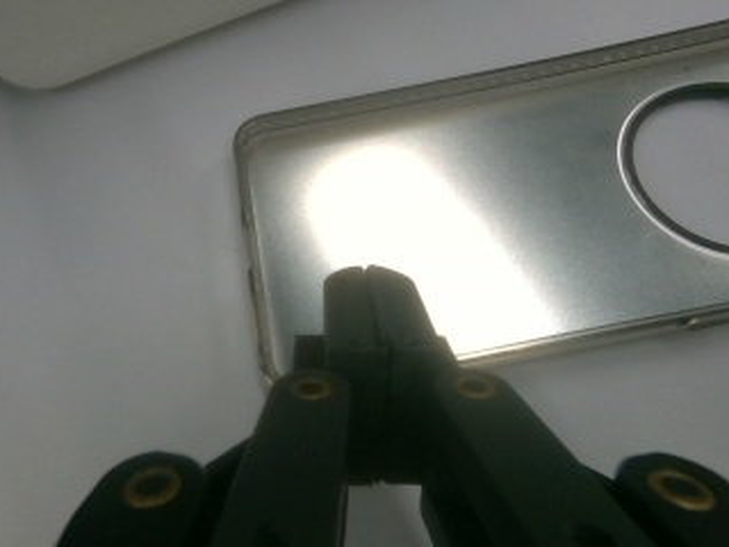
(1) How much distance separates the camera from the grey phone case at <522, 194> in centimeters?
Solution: Approx. 13.7 cm.
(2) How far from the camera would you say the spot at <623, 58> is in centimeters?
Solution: Approx. 15.5 cm.
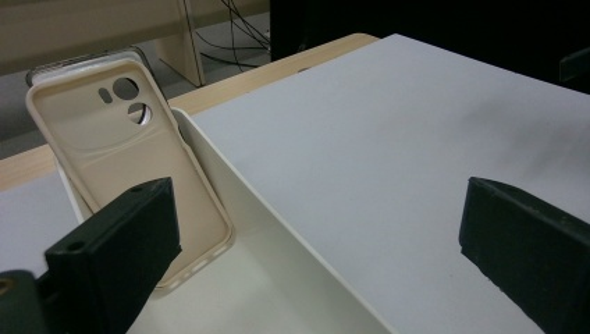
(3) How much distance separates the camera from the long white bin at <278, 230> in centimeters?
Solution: Approx. 18.3 cm.
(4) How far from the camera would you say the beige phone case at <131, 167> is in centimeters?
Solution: Approx. 23.2 cm.
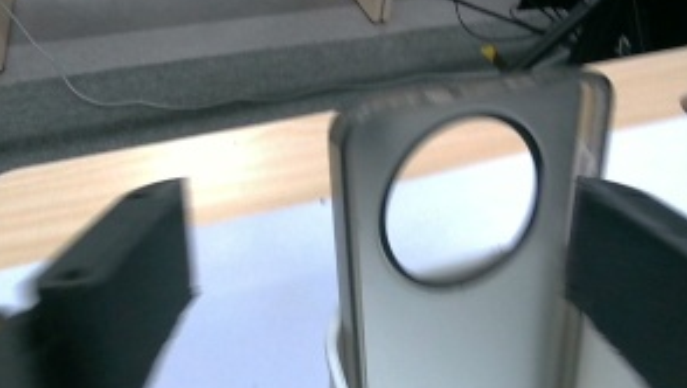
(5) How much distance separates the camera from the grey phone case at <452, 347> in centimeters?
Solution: Approx. 15.1 cm.
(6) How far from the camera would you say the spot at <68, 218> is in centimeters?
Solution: Approx. 30.6 cm.
